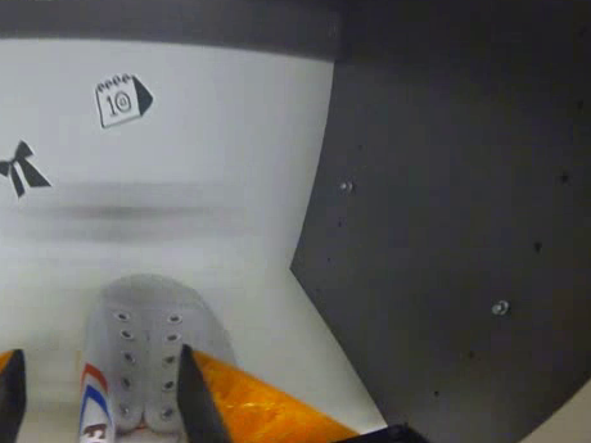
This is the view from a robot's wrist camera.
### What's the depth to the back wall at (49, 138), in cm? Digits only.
24.9

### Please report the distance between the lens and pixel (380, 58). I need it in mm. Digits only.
251

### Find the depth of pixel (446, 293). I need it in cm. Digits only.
20.3

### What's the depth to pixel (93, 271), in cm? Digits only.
30.8

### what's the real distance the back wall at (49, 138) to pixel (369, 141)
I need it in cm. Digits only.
22.8

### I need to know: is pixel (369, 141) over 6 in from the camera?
Yes

